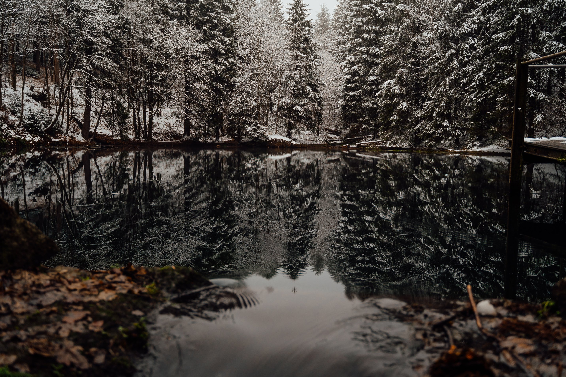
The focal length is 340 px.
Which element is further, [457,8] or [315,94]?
[315,94]

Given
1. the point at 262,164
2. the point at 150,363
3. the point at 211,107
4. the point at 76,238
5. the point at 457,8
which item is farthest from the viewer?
the point at 211,107

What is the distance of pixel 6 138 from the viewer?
20641 millimetres

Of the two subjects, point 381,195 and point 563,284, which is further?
point 381,195

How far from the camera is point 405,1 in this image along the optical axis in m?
33.1

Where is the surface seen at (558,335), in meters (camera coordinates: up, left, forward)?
(-1.04, -1.95, 2.39)

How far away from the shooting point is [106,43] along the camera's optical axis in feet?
77.3

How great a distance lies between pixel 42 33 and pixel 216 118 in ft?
45.6

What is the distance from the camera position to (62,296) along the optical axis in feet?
8.63

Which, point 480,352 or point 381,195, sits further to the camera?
point 381,195

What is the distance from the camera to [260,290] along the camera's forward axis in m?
3.62

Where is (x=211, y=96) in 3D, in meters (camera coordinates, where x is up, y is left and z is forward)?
(8.21, 6.39, 30.09)

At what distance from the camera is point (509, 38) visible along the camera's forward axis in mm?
21078

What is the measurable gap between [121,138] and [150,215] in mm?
24563

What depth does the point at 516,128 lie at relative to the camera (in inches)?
343

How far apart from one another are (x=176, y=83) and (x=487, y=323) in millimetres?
31309

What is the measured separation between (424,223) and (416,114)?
2311 cm

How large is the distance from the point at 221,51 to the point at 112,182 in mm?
24234

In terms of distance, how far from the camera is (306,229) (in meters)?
6.28

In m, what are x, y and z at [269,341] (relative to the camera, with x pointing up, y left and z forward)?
(-1.18, 0.10, 2.61)

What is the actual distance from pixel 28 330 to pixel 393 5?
117 ft

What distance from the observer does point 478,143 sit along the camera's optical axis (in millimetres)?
24531

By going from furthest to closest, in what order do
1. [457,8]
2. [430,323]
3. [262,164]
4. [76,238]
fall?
[457,8] → [262,164] → [76,238] → [430,323]
